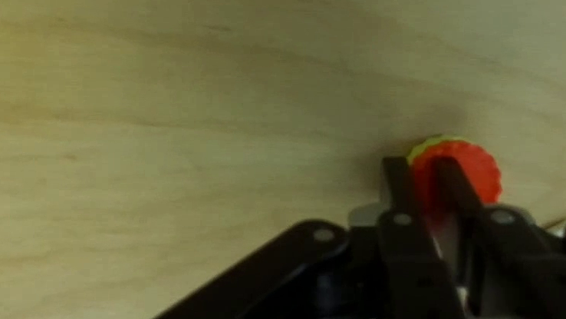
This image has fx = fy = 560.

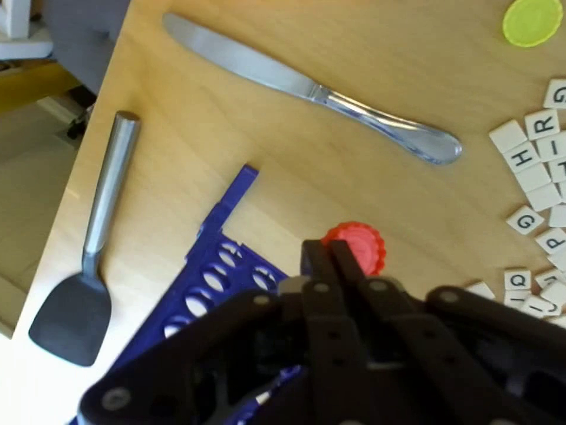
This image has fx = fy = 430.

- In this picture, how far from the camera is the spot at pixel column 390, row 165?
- 35.7 centimeters
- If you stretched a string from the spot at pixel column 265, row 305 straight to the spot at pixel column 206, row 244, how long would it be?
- 23.9 centimeters
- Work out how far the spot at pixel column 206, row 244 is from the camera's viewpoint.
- 35.0 centimeters
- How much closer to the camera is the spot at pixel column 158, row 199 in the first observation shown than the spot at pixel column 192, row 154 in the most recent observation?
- 22.5 centimeters
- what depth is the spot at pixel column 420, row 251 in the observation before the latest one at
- 11.1 centimeters
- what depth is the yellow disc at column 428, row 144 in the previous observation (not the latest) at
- 17.2 centimeters
